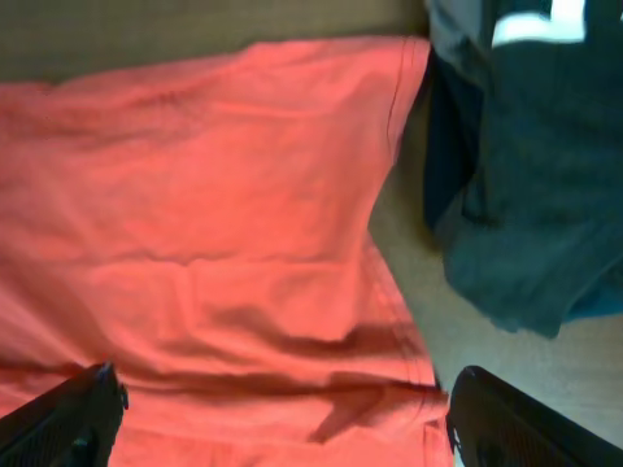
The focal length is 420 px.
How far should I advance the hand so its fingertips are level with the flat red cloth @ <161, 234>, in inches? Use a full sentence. The along-axis distance from the fingertips to the flat red cloth @ <161, 234> works out to 7.9 inches.
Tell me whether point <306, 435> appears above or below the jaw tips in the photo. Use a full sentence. In the photo, point <306, 435> is below the jaw tips.
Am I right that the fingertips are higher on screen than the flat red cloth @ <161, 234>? No.
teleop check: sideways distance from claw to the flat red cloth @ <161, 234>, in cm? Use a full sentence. Lining my fingers up with the flat red cloth @ <161, 234> takes a sideways move of 9.0 centimetres left.
